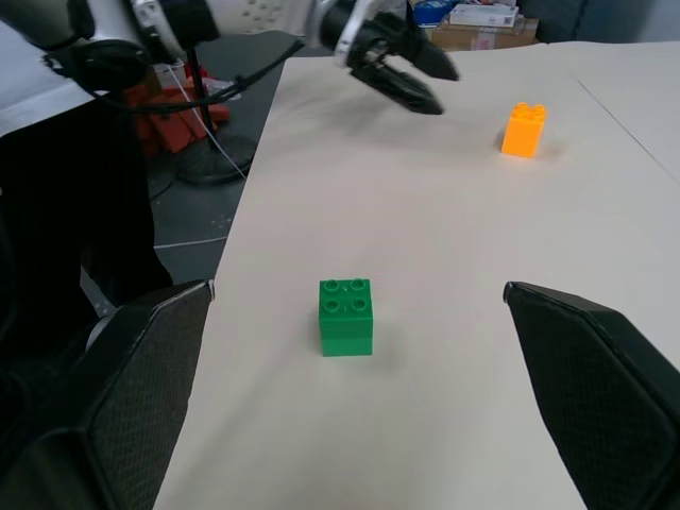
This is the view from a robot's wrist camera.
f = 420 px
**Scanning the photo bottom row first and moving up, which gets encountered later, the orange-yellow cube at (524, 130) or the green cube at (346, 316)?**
the orange-yellow cube

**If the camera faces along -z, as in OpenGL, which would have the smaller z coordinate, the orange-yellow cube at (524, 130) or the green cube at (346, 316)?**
the orange-yellow cube

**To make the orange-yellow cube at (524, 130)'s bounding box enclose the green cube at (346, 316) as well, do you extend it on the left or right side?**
left

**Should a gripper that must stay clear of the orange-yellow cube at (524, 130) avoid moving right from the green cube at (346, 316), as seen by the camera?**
yes

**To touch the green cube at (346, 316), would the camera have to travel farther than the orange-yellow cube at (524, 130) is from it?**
no

